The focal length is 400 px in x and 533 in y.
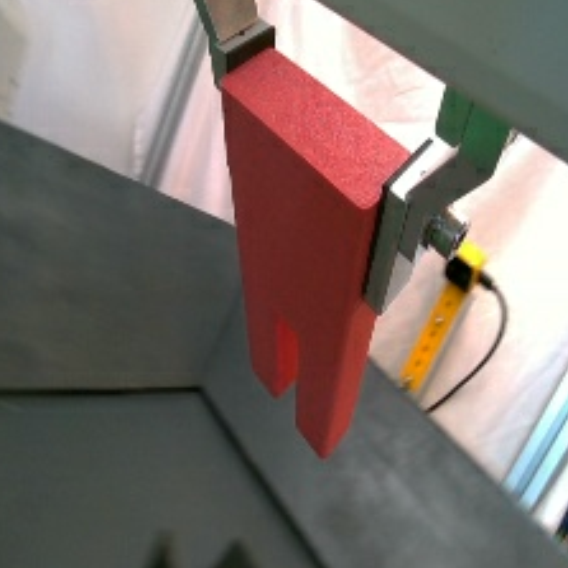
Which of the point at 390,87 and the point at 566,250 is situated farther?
the point at 390,87

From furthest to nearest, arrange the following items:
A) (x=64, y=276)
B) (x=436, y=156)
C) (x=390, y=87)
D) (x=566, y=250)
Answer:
(x=390, y=87) > (x=566, y=250) > (x=64, y=276) > (x=436, y=156)

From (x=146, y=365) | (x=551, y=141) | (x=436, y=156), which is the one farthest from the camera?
(x=146, y=365)

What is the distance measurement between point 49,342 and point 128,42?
0.720 metres

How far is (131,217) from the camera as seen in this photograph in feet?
1.694

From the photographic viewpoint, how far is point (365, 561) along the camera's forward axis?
17.13 inches

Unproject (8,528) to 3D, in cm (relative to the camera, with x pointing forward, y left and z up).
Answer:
(29.4, 20.6, -13.7)

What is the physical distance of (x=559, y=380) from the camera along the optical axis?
530 millimetres

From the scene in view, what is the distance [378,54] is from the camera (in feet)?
2.555

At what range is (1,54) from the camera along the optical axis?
1.719ft

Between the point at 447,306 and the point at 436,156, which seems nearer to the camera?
the point at 436,156

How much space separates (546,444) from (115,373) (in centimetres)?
54.7

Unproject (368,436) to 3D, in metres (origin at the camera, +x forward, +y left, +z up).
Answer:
(0.514, -0.109, -0.149)

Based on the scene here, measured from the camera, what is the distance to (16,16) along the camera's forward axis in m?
0.532

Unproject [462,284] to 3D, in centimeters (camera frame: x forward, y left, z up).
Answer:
(56.0, -25.1, 0.0)

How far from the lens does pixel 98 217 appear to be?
1.569 feet

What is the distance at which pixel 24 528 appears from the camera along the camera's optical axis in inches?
11.75

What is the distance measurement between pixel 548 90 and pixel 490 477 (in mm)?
514

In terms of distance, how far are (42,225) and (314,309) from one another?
39.5 cm

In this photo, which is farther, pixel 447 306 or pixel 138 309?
pixel 447 306

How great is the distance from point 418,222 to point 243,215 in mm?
72

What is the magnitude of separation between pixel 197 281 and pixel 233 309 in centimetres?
7.8

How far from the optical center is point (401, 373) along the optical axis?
0.607 meters
